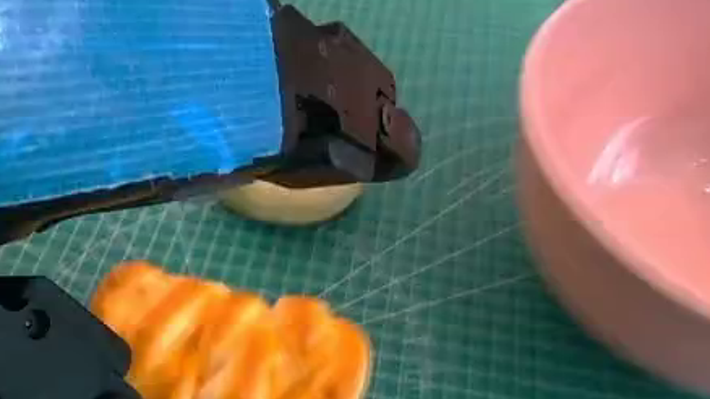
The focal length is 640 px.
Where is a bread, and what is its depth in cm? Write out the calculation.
Pixel: (261, 200)
Endpoints: (221, 202), (349, 204)
Span in the image = √((349 − 221)² + (204 − 202)²) = 128 px
Physical span ≈ 6.2 cm
Depth = focal length × physical span / span in the image = 640 × 6.2 / 128 = 31.0 cm
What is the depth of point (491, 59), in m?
0.381
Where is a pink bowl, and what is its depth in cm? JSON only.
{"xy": [665, 151], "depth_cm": 30.6}
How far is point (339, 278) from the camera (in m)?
0.296
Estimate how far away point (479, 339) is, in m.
0.279
